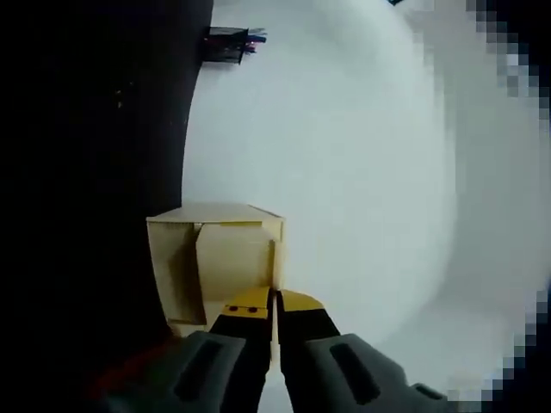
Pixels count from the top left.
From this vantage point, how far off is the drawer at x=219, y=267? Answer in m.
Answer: 0.105 m
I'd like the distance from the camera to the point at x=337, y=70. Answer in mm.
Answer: 444 mm
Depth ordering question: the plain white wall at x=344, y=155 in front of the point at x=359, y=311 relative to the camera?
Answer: yes
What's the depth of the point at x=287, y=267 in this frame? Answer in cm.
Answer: 42.9 cm
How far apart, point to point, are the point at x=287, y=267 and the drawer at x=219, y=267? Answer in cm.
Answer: 34.6 cm
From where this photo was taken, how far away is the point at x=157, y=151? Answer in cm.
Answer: 17.3 cm
